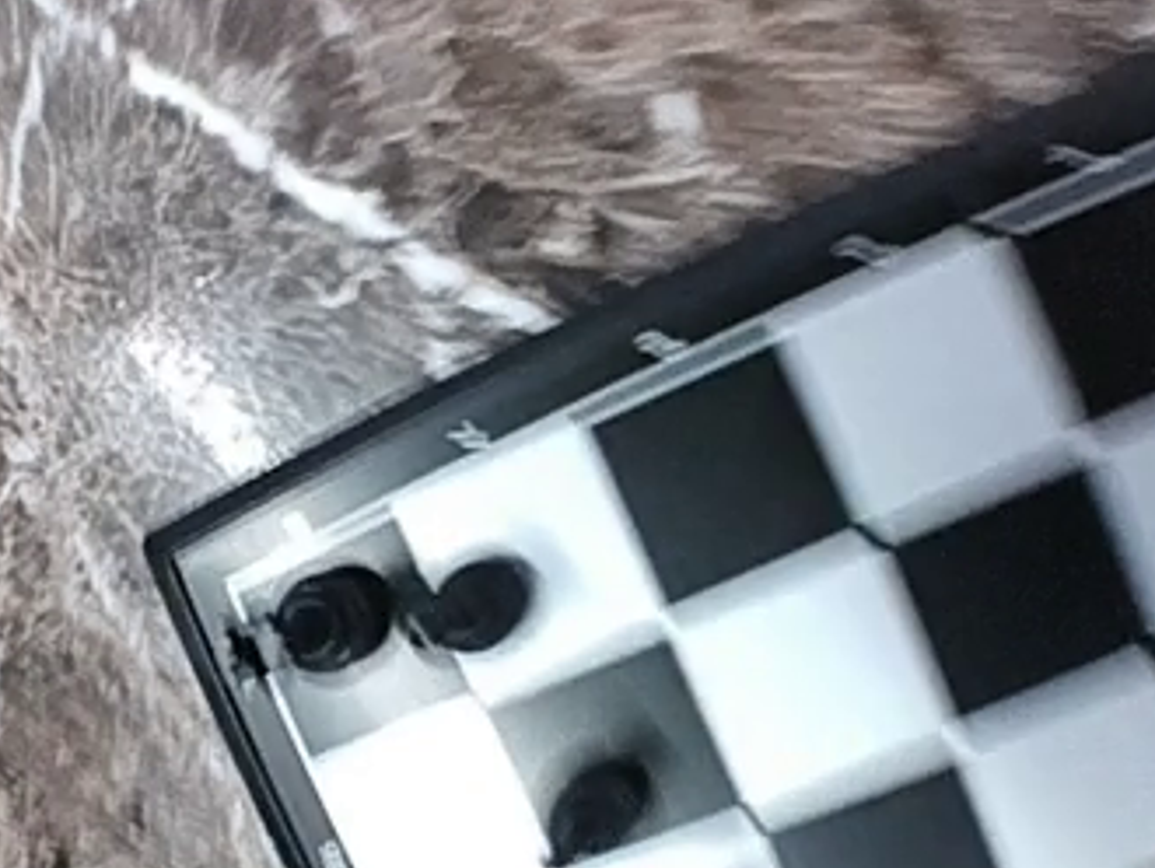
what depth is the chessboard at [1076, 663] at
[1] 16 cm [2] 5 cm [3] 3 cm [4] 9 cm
[1]
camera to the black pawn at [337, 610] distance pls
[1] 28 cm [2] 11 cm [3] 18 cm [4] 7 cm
[3]
